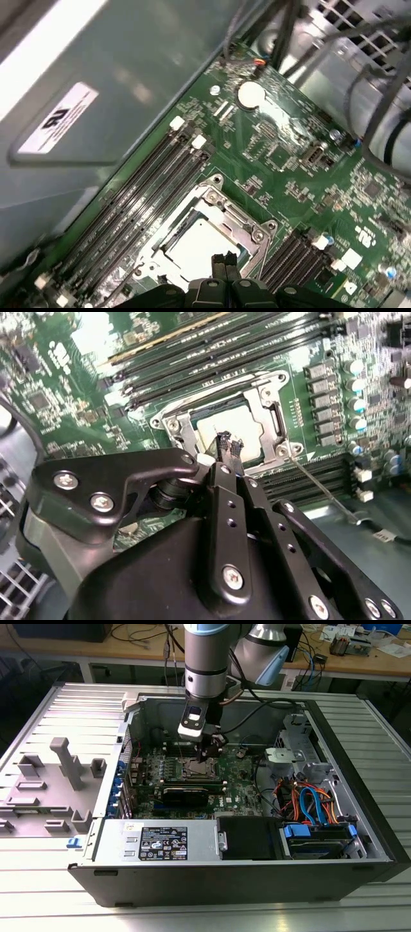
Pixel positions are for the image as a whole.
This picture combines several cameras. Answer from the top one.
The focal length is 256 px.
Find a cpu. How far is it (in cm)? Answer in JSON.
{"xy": [193, 247], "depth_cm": 18.9}
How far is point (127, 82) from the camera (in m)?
0.112
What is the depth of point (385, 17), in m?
0.172
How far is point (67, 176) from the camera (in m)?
0.128
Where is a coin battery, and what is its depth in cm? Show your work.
Pixel: (250, 94)
Edge pixels: (237, 95), (264, 95)
Size in the image = 264 - 237 = 27 px
Actual size ~ 2.1 cm
Depth = focal length * actual size / size in the image = 256 * 2.1 / 27 = 19.9 cm
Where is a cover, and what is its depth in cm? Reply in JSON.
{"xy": [234, 221], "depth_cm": 19.2}
